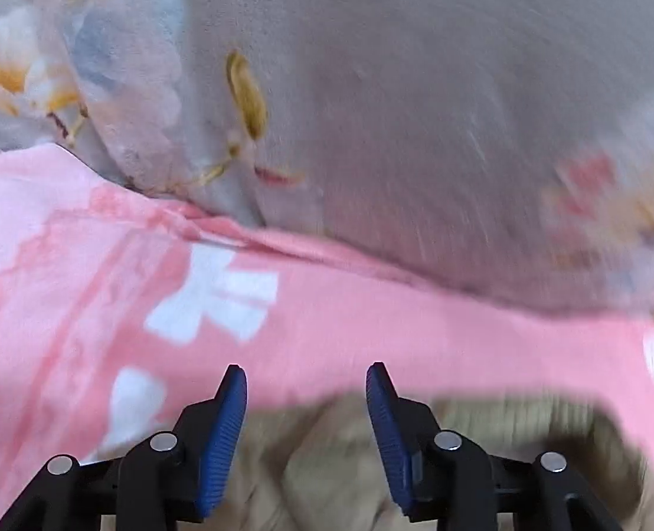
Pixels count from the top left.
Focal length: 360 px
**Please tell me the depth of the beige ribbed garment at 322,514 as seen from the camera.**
6.8in

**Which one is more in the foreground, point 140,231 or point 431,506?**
point 431,506

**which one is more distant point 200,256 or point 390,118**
point 200,256

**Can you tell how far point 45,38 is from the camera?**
7.6in

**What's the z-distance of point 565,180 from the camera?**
8.3in

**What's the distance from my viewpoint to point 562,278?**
11.6in

